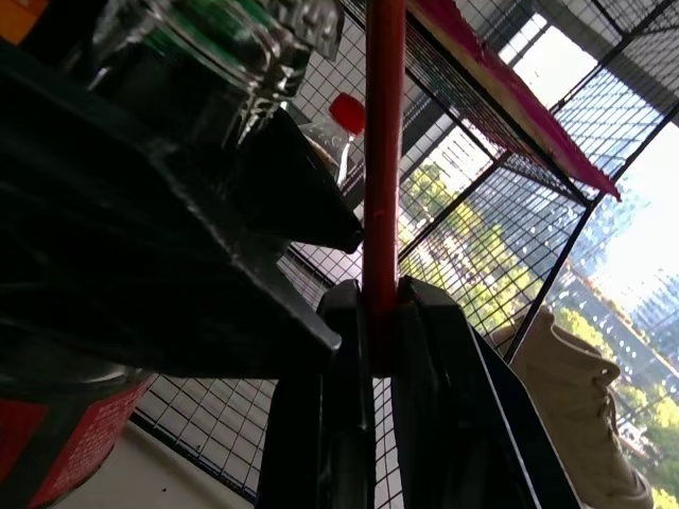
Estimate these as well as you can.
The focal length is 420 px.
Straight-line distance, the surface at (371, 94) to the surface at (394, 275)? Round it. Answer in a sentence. The distance separating the surface at (371, 94) and the surface at (394, 275) is roughly 4 centimeters.
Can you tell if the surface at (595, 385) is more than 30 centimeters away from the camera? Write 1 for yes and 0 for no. 1
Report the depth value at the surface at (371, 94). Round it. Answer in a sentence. Relative to the camera, the surface at (371, 94) sits at a depth of 8 centimeters.
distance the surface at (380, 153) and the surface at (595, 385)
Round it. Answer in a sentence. The straight-line distance between the surface at (380, 153) and the surface at (595, 385) is 51 centimeters.
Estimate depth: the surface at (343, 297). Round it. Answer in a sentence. Along the camera's viewing axis, the surface at (343, 297) is 8 centimeters out.
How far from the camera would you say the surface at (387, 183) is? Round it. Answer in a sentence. The surface at (387, 183) is at a depth of 8 centimeters.
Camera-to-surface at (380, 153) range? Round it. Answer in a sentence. The distance between the lens and the surface at (380, 153) is 8 centimeters.
